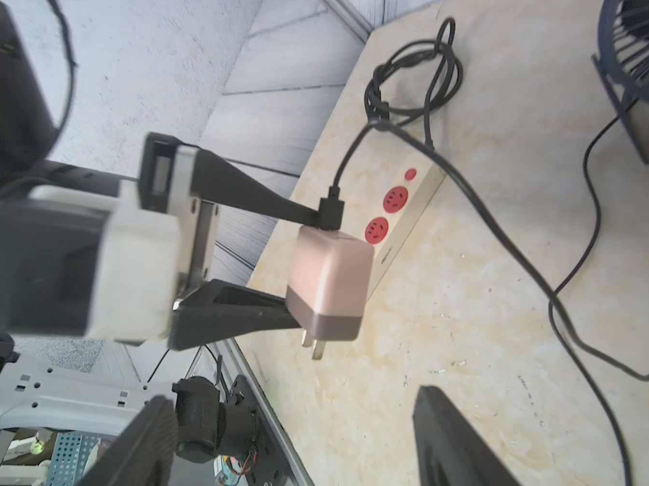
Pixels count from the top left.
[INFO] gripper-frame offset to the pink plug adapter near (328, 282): Right by 2.1 cm / up by 0.3 cm / forward by 4.9 cm
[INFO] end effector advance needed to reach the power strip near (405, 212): 30.0 cm
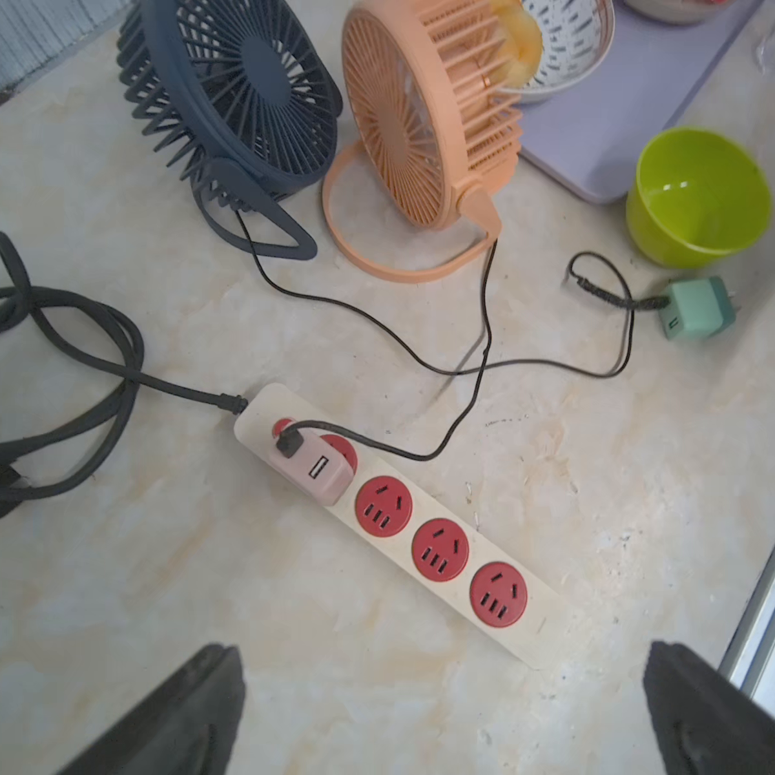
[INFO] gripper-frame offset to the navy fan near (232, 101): Left by 11.7 cm / up by 12.5 cm / forward by 24.6 cm
